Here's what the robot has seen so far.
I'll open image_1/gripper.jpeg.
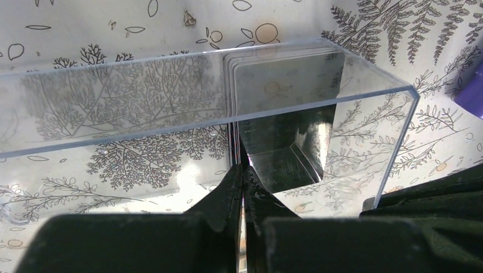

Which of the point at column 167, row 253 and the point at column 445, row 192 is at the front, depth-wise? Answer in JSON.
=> {"result": "point at column 167, row 253"}
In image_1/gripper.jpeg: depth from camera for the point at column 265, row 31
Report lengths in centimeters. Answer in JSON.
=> {"result_cm": 12.8}
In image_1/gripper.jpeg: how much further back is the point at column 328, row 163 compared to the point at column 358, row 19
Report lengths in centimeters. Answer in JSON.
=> {"result_cm": 6.5}
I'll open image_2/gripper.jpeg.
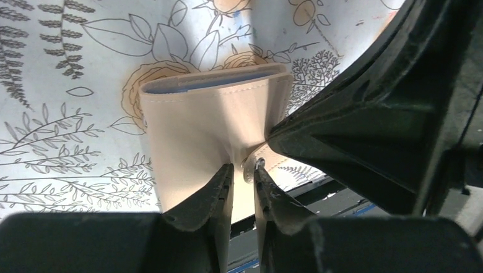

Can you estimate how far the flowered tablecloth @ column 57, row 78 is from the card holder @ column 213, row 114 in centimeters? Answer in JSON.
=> {"result_cm": 6.4}
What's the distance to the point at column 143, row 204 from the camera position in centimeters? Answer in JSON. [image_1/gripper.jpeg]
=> {"result_cm": 17.7}
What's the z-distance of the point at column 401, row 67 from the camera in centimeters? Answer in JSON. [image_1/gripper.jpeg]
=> {"result_cm": 15.7}
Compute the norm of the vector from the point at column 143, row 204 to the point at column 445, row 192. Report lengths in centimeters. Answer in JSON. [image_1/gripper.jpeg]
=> {"result_cm": 16.5}
